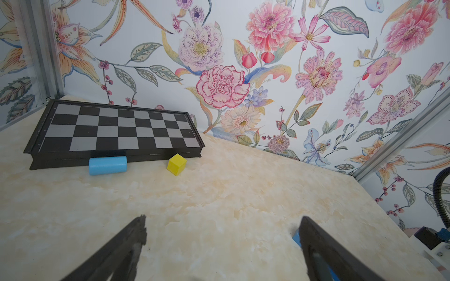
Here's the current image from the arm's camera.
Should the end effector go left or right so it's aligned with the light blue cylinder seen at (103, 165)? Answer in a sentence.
With the gripper as reference, the light blue cylinder seen at (103, 165) sits to the left.
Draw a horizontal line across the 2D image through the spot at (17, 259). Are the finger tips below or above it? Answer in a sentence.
In the 2D image, the finger tips are above the spot at (17, 259).
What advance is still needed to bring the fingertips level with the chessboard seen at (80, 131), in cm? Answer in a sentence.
The gripper's remaining advance to be level with the chessboard seen at (80, 131) is 21.6 cm.
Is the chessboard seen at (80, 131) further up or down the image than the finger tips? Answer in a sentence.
The chessboard seen at (80, 131) is further up in the image.
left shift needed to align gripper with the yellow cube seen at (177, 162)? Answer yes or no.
yes
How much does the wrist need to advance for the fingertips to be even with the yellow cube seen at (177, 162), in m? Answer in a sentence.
The fingertips would come level with the yellow cube seen at (177, 162) after a forward move of 0.226 m.
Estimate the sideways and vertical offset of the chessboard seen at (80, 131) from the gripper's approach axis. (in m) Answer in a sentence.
It's 0.277 m to the left and 0.041 m down in the gripper's frame.
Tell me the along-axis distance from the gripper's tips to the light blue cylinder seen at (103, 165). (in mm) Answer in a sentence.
For the fingertips to be even with the light blue cylinder seen at (103, 165), the arm must advance 171 mm.
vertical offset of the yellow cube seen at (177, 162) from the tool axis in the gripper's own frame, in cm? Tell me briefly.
It's 11.6 cm down in the gripper's frame.
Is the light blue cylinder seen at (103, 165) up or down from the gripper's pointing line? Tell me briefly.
Move the gripper down.
